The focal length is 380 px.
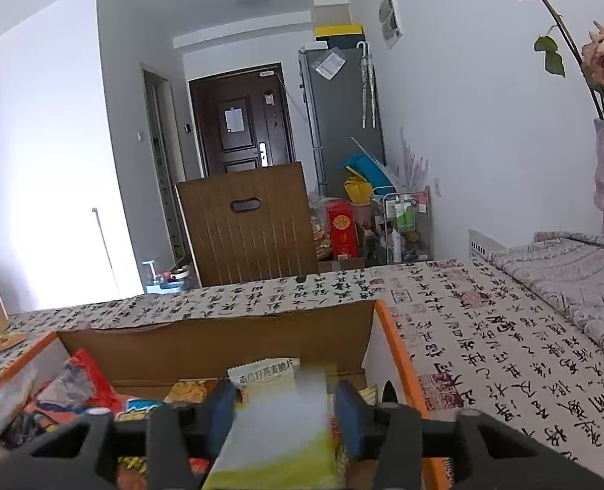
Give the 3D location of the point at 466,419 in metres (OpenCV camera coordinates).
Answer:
(0.041, 0.041, 0.079)

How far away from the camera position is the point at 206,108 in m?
4.424

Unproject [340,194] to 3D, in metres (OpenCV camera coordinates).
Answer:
(0.303, -0.400, 2.939)

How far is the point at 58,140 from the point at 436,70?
2.578 meters

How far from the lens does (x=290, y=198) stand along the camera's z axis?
1.153 metres

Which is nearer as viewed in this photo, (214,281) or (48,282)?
(214,281)

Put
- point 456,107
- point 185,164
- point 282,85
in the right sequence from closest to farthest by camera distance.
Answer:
point 456,107 → point 185,164 → point 282,85

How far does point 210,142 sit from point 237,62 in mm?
1090

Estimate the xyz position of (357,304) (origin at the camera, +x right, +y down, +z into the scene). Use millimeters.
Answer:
(45, 47, 299)

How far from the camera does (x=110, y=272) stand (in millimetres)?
2631

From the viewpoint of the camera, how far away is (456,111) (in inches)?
53.82

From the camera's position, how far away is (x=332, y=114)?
9.335 ft

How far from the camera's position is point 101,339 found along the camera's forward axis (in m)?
0.319

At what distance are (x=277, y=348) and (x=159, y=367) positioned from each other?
0.378ft

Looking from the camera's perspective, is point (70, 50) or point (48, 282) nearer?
point (70, 50)

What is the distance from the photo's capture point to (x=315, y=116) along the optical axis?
2856mm

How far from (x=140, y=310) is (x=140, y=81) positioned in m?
3.195

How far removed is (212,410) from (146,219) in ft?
10.195

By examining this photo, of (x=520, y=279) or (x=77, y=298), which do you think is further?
(x=77, y=298)

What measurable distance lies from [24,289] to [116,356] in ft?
10.631

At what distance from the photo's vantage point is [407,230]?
6.126 feet

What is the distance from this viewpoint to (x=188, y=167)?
13.574ft

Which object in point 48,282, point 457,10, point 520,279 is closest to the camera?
point 520,279
